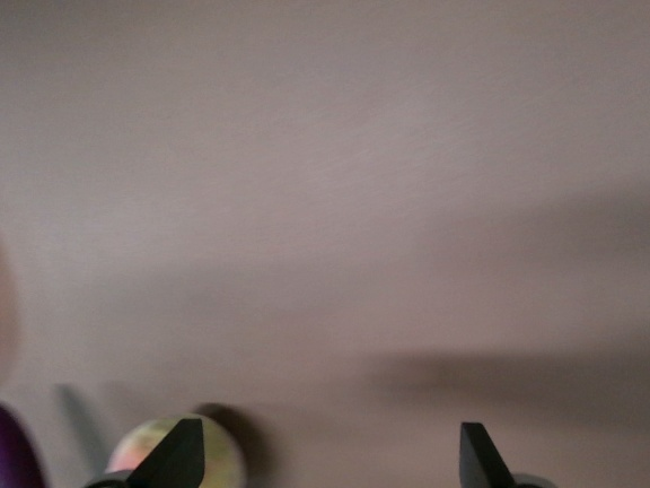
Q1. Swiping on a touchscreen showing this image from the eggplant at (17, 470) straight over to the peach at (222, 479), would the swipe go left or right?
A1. right

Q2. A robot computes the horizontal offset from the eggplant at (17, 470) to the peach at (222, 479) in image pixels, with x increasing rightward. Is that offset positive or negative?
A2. positive

